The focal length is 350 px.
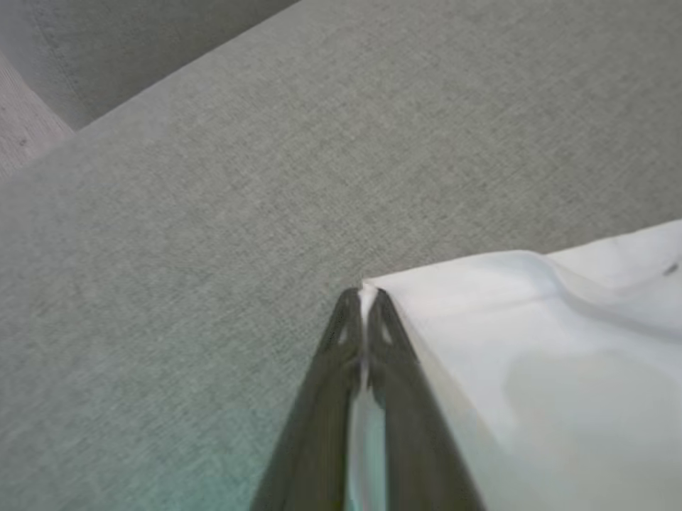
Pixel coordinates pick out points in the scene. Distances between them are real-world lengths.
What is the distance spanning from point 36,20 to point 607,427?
1.146ft

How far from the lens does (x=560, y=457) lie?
0.286ft

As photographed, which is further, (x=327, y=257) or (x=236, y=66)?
(x=236, y=66)

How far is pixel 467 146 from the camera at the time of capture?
11.7 centimetres

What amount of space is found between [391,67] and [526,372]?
0.115 m

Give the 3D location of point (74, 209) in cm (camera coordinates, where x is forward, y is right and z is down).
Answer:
(12.3, -9.2, -1.6)

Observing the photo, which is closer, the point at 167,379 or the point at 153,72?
the point at 167,379

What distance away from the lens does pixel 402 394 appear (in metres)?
0.068

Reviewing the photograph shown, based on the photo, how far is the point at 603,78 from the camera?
0.122 metres

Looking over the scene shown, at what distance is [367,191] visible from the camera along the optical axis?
11.4 cm

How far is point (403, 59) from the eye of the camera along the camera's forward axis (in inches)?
5.16

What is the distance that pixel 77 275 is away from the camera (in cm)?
11.3

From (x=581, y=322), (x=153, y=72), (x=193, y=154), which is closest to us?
(x=581, y=322)

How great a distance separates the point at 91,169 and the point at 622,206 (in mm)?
185

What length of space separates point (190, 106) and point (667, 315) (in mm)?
176

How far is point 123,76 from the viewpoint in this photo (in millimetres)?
251

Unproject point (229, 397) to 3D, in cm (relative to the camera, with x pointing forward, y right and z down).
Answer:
(9.9, -3.2, 4.1)

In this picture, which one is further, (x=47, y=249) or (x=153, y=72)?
(x=153, y=72)

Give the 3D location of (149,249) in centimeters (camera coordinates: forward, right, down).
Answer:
(11.4, -6.1, -0.2)

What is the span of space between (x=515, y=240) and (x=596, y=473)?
0.069 meters

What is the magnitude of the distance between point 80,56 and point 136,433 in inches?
9.93

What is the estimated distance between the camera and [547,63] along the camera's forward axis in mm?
126

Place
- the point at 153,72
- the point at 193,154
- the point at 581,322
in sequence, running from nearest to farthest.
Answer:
the point at 581,322, the point at 193,154, the point at 153,72
